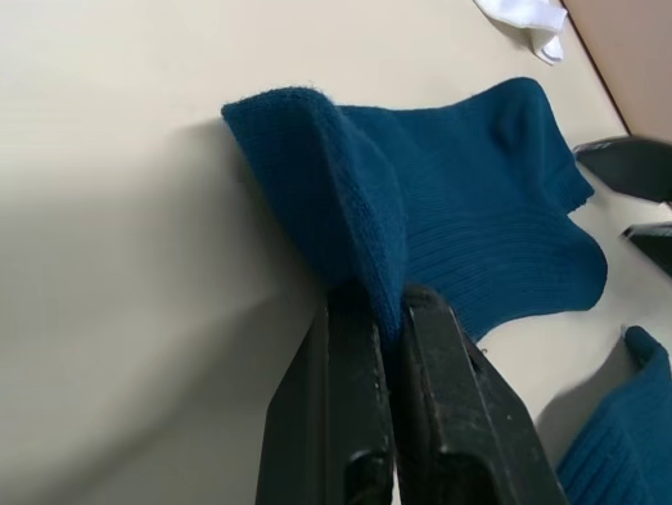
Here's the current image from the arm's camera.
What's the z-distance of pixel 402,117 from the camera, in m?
Around 0.157m.

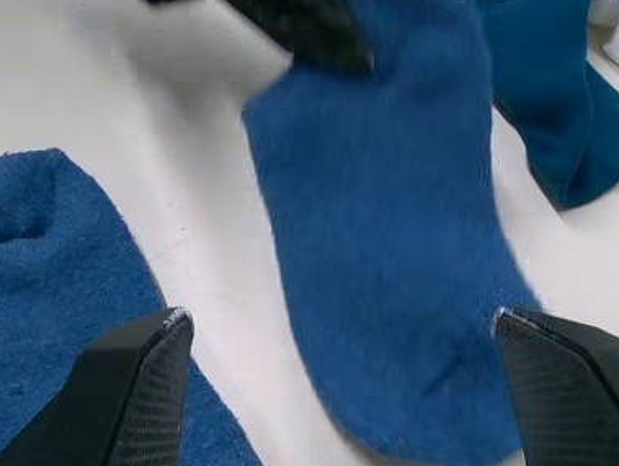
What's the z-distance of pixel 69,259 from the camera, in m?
Around 0.209m.

